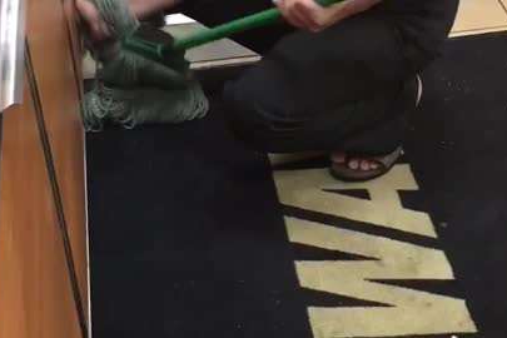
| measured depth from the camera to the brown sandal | 9.2 ft |
